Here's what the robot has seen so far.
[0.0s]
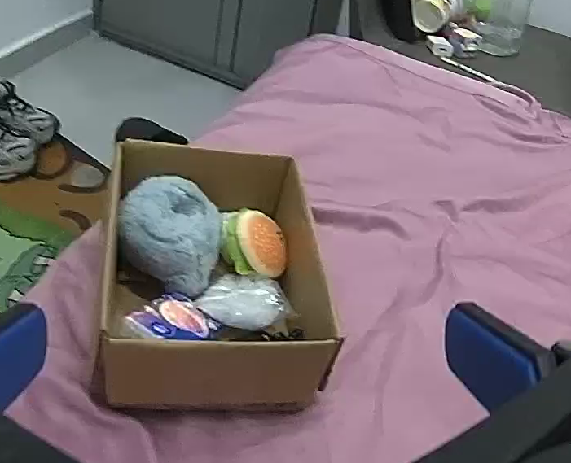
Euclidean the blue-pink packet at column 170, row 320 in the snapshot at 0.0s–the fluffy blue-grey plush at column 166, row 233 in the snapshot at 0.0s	6.8 cm
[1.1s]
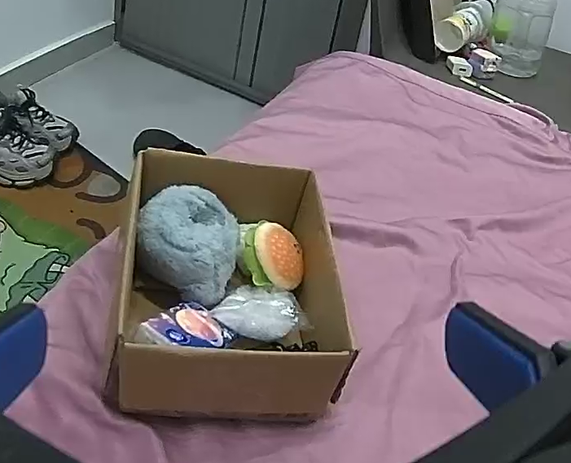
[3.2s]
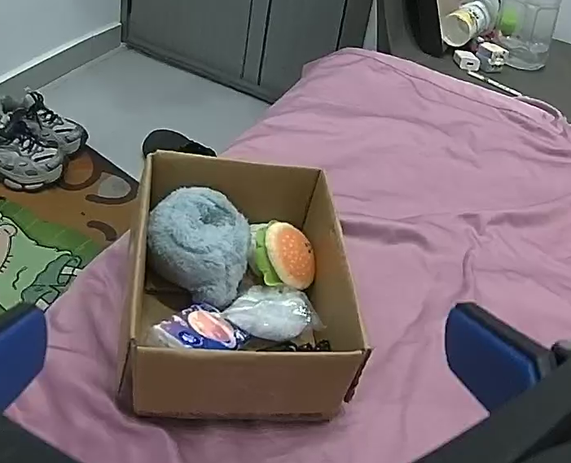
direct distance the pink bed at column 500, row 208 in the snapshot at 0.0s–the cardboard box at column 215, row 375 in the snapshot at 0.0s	41.5 cm
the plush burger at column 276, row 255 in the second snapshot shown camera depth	50.7 cm
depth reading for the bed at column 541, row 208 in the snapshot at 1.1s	68.2 cm
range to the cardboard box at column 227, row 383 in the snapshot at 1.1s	40.2 cm
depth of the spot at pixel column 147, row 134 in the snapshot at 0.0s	135.5 cm
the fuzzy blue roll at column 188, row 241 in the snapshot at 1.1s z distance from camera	47.0 cm
